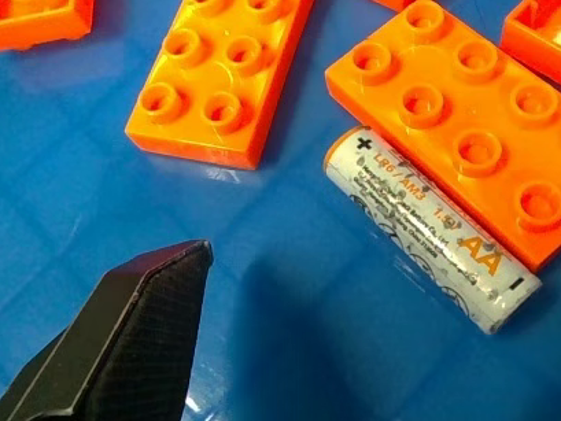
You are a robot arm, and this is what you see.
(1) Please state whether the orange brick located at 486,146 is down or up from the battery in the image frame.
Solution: up
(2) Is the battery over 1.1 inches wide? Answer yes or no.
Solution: No
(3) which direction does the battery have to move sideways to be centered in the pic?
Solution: left
